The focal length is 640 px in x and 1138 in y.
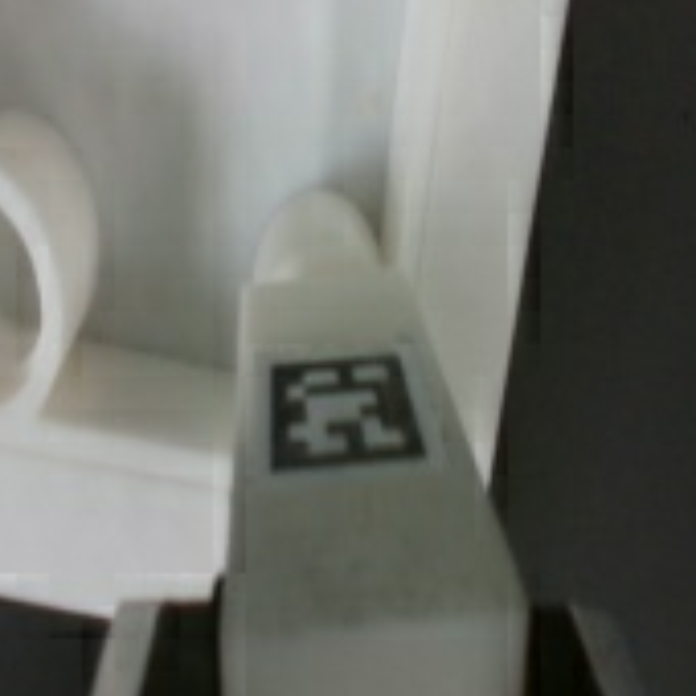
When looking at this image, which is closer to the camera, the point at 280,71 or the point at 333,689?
the point at 333,689

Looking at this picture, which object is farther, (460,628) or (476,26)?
(476,26)

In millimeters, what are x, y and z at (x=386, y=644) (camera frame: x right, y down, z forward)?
(4, 17, 67)

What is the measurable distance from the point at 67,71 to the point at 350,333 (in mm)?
87

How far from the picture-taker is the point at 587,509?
0.182 m

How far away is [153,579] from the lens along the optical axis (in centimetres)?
14.6

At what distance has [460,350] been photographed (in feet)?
0.449

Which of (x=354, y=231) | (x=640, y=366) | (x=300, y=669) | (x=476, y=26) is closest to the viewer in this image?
(x=300, y=669)

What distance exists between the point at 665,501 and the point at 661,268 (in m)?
0.039

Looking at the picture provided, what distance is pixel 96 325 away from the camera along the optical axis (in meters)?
0.159

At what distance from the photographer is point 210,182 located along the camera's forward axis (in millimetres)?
153

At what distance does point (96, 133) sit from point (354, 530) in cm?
10.4

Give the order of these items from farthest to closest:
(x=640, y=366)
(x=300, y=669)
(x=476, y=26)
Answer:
1. (x=640, y=366)
2. (x=476, y=26)
3. (x=300, y=669)

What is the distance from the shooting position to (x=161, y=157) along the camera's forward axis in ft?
0.496

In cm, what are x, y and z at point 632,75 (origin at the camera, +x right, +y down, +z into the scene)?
(6.7, -3.6, 15.6)

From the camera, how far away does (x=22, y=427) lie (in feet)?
0.449

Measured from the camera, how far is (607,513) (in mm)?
182

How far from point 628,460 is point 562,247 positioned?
4.1 centimetres

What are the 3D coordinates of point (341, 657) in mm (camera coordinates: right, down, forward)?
(-1, 18, 67)

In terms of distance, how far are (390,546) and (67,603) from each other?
0.338ft

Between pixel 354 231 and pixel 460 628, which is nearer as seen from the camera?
pixel 460 628

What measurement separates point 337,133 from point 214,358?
0.045 metres

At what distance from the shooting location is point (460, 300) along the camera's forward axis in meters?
0.134
